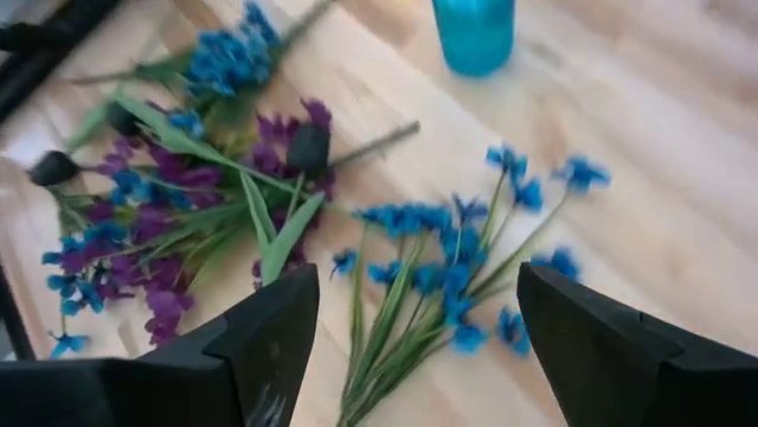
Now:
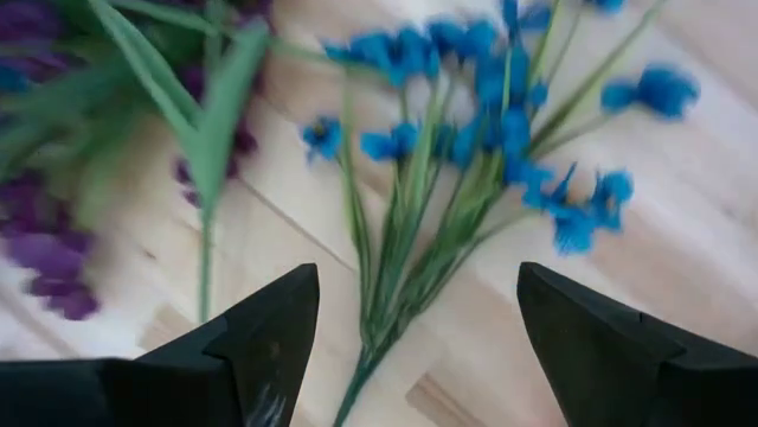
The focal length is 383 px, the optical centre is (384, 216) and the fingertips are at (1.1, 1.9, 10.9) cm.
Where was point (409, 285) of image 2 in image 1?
[380, 372]
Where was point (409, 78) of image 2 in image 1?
[406, 235]
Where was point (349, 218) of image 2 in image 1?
[350, 317]
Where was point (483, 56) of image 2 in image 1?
[447, 228]
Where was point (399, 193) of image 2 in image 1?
[385, 304]
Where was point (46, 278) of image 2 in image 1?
[157, 321]
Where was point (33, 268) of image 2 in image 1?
[152, 311]
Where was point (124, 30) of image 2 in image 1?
[250, 186]
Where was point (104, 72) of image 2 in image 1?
[233, 206]
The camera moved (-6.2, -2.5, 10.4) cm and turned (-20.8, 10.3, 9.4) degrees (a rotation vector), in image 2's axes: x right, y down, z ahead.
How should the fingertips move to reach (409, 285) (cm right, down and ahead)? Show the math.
Same point in image 1: (380, 372)
Lens distortion: small
Without the rotation = (380, 372) rotated by (20.8, -10.3, -9.4) degrees = (326, 231)
Shift in x = 326 - 409 = -83 px
Pixels from centre = 326 - 384 = -58 px
Depth = (focal length × move right - pixels from centre × move ahead) / shift = (383 × (-6.2) - (-58) × 10.4) / (-83) = (-2374.6 - (-603.2)) / (-83) = -1771.4 / (-83) = 21.3 cm
Right of the camera = (x - centre x) × depth / focal length = (409 - 384) × 21.3 / 383 = 1.4 cm
Down from the camera = (y - centre y) × depth / focal length = (285 - 216) × 21.3 / 383 = 3.8 cm
Offset = (right, down, depth) - fingertips = (1.4, 3.8, 21.3) - (1.1, 1.9, 10.9) = (0.3, 1.9, 10.4) cm
Would the fingertips close on that exact spot? no
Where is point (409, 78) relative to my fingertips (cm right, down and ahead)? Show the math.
Same point in image 1: (406, 235)
Lens distortion: small
Without the rotation = (406, 235) rotated by (20.8, -10.3, -9.4) degrees = (327, 94)
Shift in x = 327 - 409 = -82 px
Pixels from centre = 327 - 384 = -57 px
Depth = (focal length × move right - pixels from centre × move ahead) / shift = (383 × (-6.2) - (-57) × 10.4) / (-82) = (-2374.6 - (-592.8)) / (-82) = -1781.8 / (-82) = 21.7 cm
Right of the camera = (x - centre x) × depth / focal length = (409 - 384) × 21.7 / 383 = 1.4 cm
Down from the camera = (y - centre y) × depth / focal length = (78 - 216) × 21.7 / 383 = -7.8 cm
Offset = (right, down, depth) - fingertips = (1.4, -7.8, 21.7) - (1.1, 1.9, 10.9) = (0.3, -9.7, 10.8) cm
Would the fingertips close on that exact spot? no
